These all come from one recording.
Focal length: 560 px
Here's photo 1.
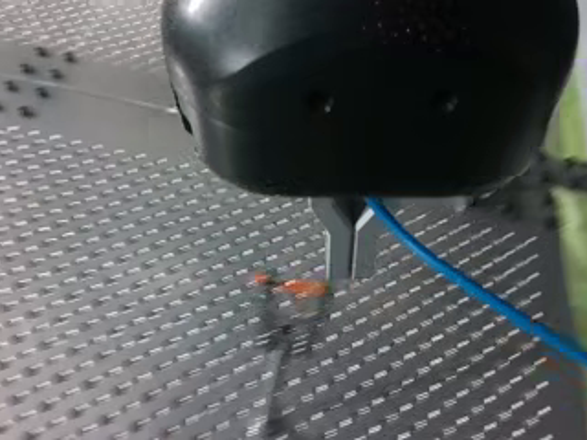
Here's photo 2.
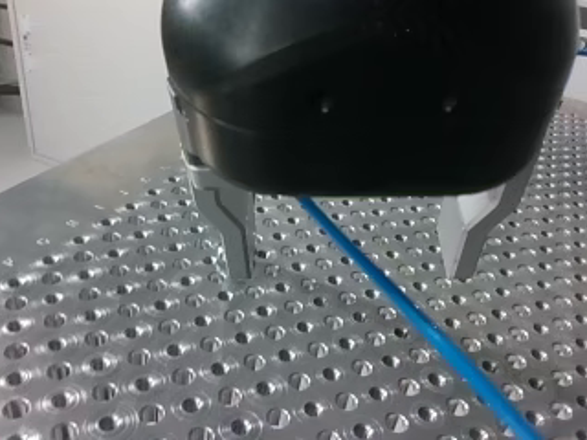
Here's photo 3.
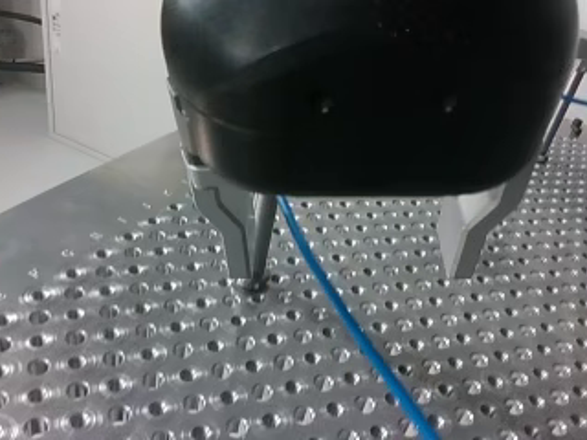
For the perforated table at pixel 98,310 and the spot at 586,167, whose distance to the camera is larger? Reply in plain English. Comparing how far the perforated table at pixel 98,310 and the spot at 586,167 are from the camera, the farther is the spot at 586,167.
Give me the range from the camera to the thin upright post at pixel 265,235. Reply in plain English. From the lens, the thin upright post at pixel 265,235 is about 270 mm away.
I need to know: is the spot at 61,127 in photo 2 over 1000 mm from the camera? Yes.
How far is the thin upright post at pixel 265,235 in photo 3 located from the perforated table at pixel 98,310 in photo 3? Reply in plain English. distance from the thin upright post at pixel 265,235 in photo 3 to the perforated table at pixel 98,310 in photo 3 is roughly 83 mm
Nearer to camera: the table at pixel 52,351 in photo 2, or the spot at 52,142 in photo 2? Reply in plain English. Of the table at pixel 52,351 in photo 2 and the spot at 52,142 in photo 2, the shallower in depth is the table at pixel 52,351 in photo 2.
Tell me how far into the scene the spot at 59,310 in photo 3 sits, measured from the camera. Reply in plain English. The distance from the camera to the spot at 59,310 in photo 3 is 250 mm.
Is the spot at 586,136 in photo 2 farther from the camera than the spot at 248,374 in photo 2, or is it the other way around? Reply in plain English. Of the spot at 586,136 in photo 2 and the spot at 248,374 in photo 2, the one farther from the camera is the spot at 586,136 in photo 2.
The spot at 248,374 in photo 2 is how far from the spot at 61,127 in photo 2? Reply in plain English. The straight-line distance between the spot at 61,127 in photo 2 and the spot at 248,374 in photo 2 is 1583 mm.
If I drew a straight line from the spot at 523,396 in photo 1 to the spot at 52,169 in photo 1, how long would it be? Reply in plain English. Measured point to point, the spot at 523,396 in photo 1 and the spot at 52,169 in photo 1 are 422 mm apart.
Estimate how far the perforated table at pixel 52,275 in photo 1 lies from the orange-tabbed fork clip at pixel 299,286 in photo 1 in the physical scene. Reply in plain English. A straight line from the orange-tabbed fork clip at pixel 299,286 in photo 1 to the perforated table at pixel 52,275 in photo 1 would be 186 mm long.
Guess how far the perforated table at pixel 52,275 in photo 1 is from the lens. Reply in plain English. The distance from the camera to the perforated table at pixel 52,275 in photo 1 is 421 mm.
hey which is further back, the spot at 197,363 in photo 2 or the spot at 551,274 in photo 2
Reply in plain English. Of the spot at 197,363 in photo 2 and the spot at 551,274 in photo 2, the one with the larger depth is the spot at 551,274 in photo 2.
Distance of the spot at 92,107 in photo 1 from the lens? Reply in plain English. Relative to the camera, the spot at 92,107 in photo 1 sits at a depth of 547 mm.
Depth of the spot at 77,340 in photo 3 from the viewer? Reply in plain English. From the look of it, the spot at 77,340 in photo 3 is 241 mm from the camera.
